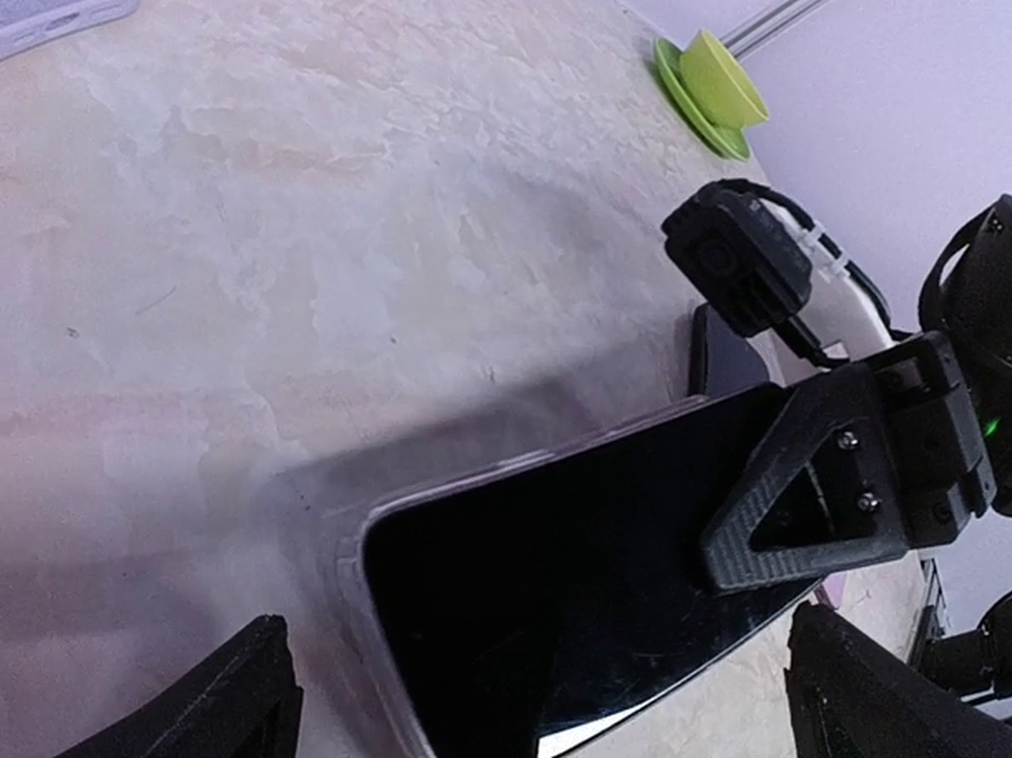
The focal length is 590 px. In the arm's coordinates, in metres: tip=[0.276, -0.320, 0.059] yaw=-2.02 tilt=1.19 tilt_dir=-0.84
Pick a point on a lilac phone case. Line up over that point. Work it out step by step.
Lilac phone case: pixel (102, 0)
Where the gripper would land: (450, 658)
Offset right in the picture ≈ -0.139 m
Offset up in the picture ≈ 0.148 m
Picture right, in the arm's axes = (cos(yaw), sin(yaw)) = (cos(-2.02), sin(-2.02)) = (-0.434, -0.901)
Picture up, in the arm's axes = (-sin(yaw), cos(yaw)) = (0.901, -0.434)
Move = offset right × picture right + offset up × picture up = -0.139 × (-0.434, -0.901) + 0.148 × (0.901, -0.434) = (0.194, 0.061) m
Target = tip + move = (0.276, -0.320) + (0.194, 0.061) = (0.470, -0.259) m
Distance to move = √(0.194² + 0.061²) = 0.203 m
Lined up to begin with (within 0.02 m)? 0.203 ≥ 0.02, so no
